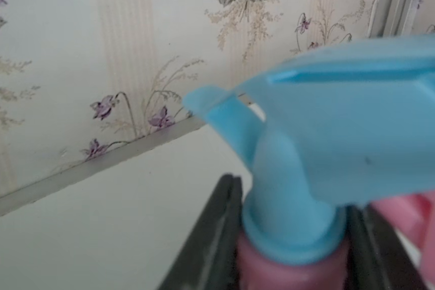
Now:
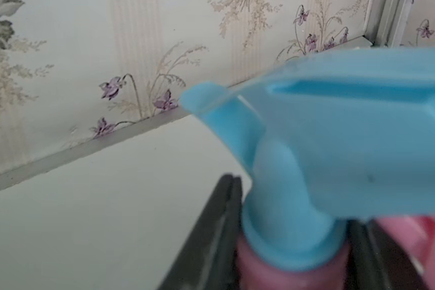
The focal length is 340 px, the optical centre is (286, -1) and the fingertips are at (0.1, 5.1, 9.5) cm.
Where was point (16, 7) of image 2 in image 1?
out of view
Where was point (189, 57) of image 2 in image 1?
[185, 72]
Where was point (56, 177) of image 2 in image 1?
[44, 208]
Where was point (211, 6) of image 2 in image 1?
[208, 17]
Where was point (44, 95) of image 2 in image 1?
[31, 118]
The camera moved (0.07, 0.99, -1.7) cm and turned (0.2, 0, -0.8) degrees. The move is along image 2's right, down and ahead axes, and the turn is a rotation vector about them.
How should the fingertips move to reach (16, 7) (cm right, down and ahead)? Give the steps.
Match in image 1: out of view, so can't triangulate
Estimated depth ≈ 23.9 cm
Right of the camera = (x - centre x) * depth / focal length = (16 - 286) * 23.9 / 340 = -19.0 cm
Down from the camera = (y - centre y) * depth / focal length = (7 - (-1)) * 23.9 / 340 = 0.6 cm
From the fingertips = (right, down, depth) - fingertips = (-19.0, 0.6, 23.9) - (0.1, 5.1, 9.5) = (-19.1, -4.5, 14.4) cm
Would the fingertips close on that exact spot? no
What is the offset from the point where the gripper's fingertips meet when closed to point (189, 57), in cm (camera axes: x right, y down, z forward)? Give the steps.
Match in image 1: (185, 72)
Lens distortion: small, but non-square pixels can throw off triangulation
Estimated depth ≈ 34.1 cm
Right of the camera ≈ -9.8 cm
Down from the camera ≈ 5.4 cm
From the fingertips = (right, down, depth) - fingertips = (-9.8, 5.4, 34.1) - (0.1, 5.1, 9.5) = (-9.9, 0.3, 24.6) cm
Would the fingertips close on that exact spot? no
